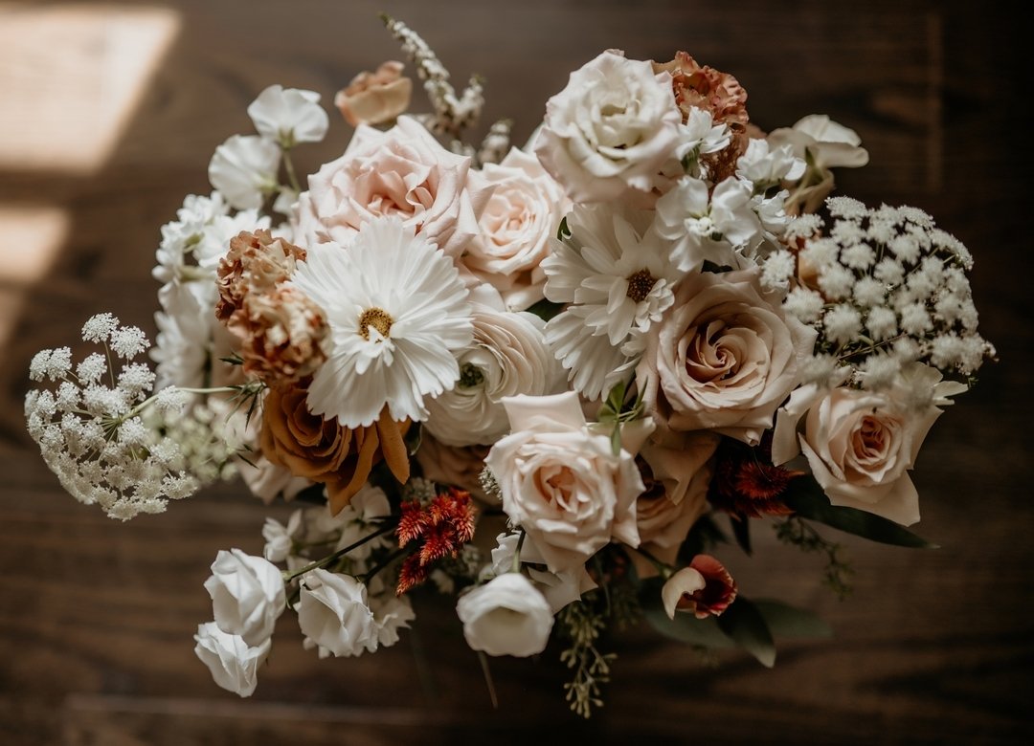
From end to end, how long is the white cosmos flower near 386,322, in m? -> roughly 0.083 m
The white cosmos flower near 386,322 — depth, in m? -> roughly 0.486 m
What's your best estimate of how long the cream colored rose near 394,189 is, in m? -> roughly 0.081 m
What is the real-world size of the floral arrangement near 526,364 at its longest, in m? -> roughly 0.395 m
